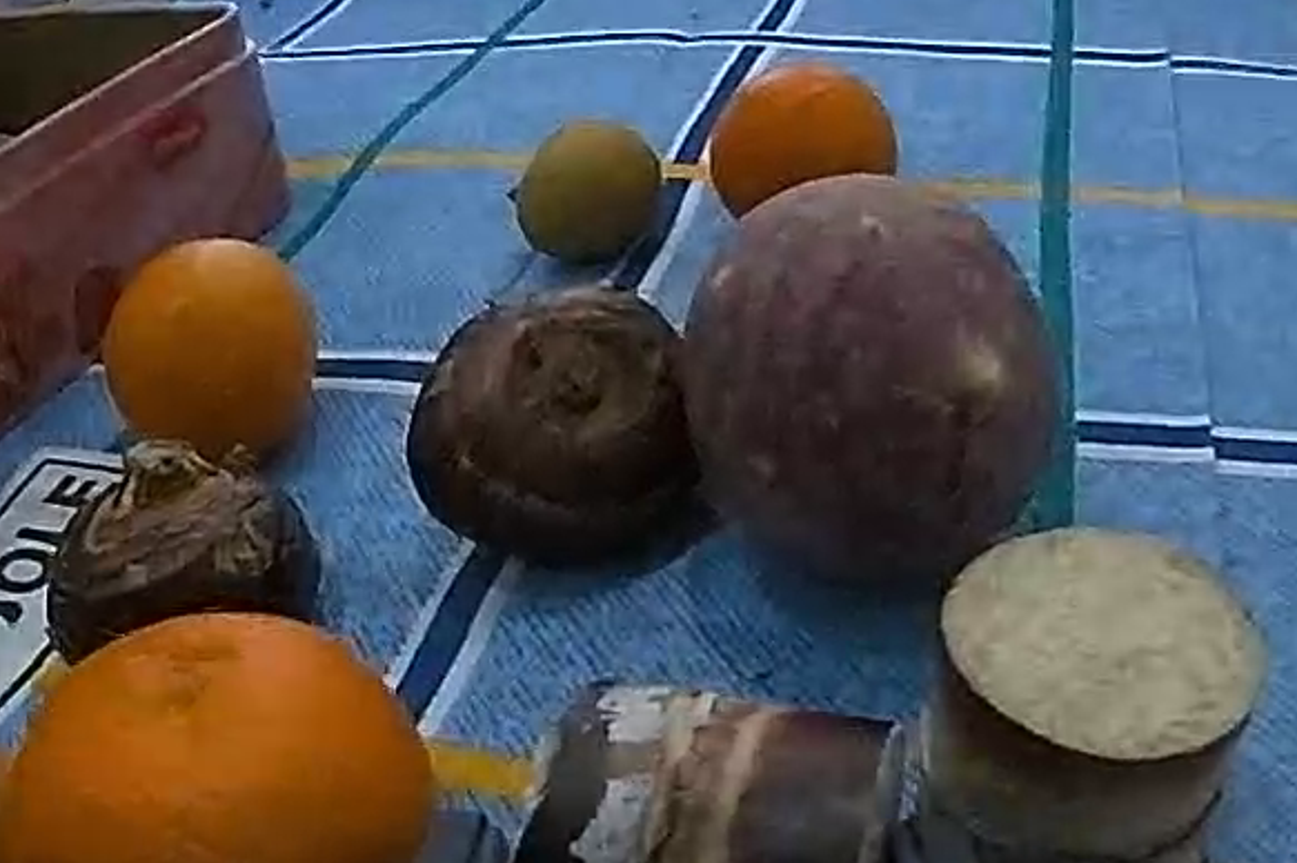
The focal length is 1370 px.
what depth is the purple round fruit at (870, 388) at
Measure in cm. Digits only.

15.2

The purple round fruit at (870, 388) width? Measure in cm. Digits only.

4.6

